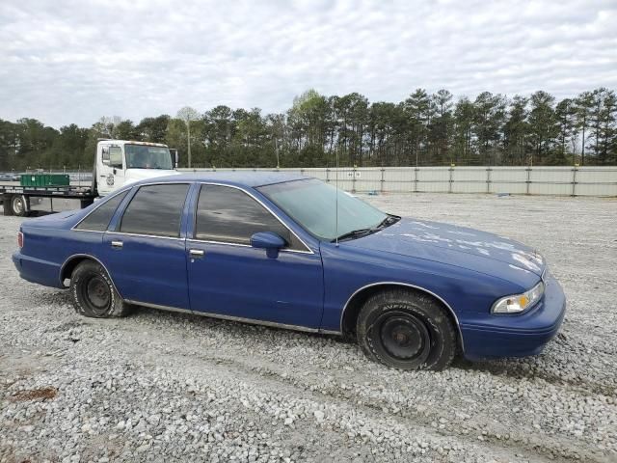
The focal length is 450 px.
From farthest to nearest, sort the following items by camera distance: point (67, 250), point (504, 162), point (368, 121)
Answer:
point (368, 121) > point (504, 162) > point (67, 250)

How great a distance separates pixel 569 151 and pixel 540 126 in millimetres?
4406

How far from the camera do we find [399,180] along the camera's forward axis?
101 feet

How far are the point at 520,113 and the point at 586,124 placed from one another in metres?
7.69

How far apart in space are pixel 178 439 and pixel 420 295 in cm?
190

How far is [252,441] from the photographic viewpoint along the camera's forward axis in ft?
8.60

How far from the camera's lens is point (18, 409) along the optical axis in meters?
2.97

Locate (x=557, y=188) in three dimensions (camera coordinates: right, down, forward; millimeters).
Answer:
(14282, -2459, 25766)

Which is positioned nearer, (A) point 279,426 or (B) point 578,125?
(A) point 279,426

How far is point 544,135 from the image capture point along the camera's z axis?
174 feet

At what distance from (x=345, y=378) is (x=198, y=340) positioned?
4.93 feet

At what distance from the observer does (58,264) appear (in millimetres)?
4805

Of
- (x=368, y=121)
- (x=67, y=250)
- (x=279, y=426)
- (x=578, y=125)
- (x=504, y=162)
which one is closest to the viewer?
(x=279, y=426)

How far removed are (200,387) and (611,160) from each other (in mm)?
52796

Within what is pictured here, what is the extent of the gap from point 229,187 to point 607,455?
3295 millimetres

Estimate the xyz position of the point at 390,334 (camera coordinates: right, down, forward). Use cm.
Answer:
(64, 80, 349)

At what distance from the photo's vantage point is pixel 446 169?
29.3 metres

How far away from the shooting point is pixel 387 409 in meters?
2.95

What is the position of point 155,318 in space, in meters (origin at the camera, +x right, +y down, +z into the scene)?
(-1.61, 0.92, 4.72)

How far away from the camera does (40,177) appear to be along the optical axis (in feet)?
51.0

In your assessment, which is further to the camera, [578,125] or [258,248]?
[578,125]

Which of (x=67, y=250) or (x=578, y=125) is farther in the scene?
(x=578, y=125)

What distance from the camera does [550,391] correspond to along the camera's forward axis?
10.3 feet
